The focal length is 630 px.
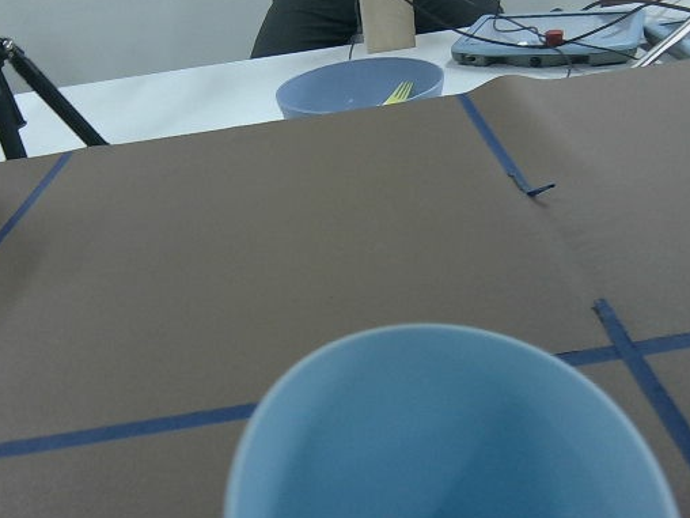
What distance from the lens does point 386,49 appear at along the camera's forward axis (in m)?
1.18

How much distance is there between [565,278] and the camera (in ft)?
1.18

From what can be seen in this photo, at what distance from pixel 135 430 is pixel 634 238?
11.95 inches

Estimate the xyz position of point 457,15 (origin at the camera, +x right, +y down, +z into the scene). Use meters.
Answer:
(0.231, -0.502, 1.291)

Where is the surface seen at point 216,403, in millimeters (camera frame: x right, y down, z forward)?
(-63, 71, 317)

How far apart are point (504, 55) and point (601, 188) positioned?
0.63 meters

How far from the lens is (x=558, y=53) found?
0.95m

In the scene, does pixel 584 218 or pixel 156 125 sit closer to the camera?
pixel 584 218

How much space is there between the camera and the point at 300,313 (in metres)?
0.37

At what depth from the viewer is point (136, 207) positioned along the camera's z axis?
0.52 m

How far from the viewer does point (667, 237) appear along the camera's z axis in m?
0.38

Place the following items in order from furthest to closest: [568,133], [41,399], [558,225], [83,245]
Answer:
[568,133]
[83,245]
[558,225]
[41,399]

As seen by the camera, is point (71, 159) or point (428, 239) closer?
point (428, 239)

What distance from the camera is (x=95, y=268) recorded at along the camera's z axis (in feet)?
1.47

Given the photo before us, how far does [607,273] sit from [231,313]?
0.22 m

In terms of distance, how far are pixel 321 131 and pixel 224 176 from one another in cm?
11.1

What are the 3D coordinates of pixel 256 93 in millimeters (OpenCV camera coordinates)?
(-149, -279, 1070)

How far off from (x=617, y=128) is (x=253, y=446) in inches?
18.13

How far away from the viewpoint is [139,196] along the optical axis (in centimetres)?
53.7

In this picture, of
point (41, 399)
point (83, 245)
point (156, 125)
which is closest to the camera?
point (41, 399)

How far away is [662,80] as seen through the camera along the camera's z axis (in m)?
0.59

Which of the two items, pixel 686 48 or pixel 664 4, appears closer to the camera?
pixel 686 48

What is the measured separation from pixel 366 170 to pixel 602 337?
0.852ft
